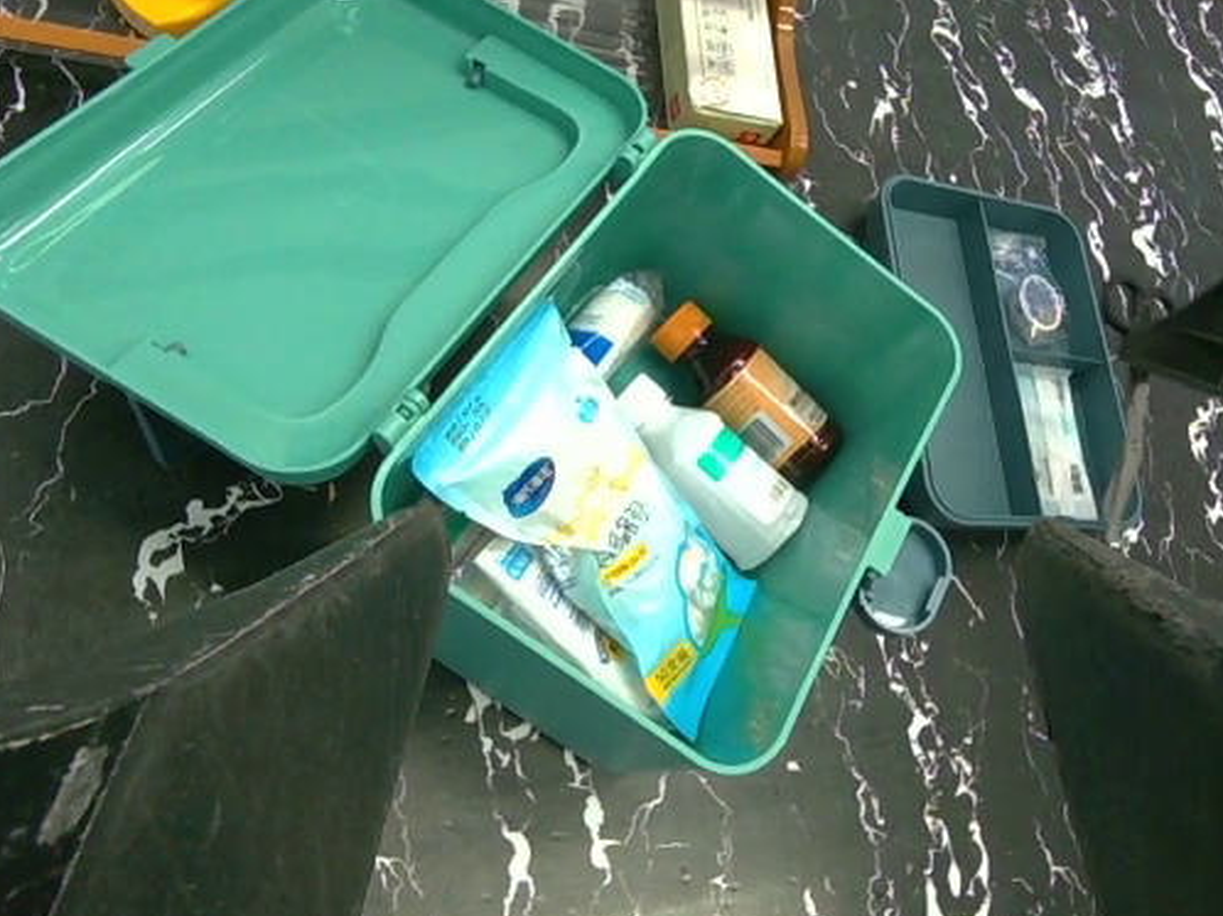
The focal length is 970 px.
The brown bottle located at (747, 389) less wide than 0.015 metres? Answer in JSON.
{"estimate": false}
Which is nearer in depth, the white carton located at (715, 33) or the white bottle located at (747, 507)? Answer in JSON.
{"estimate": "white bottle"}
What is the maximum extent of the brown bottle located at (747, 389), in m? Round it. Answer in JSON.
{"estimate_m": 0.10}
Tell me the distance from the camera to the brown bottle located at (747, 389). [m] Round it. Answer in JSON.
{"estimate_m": 0.45}
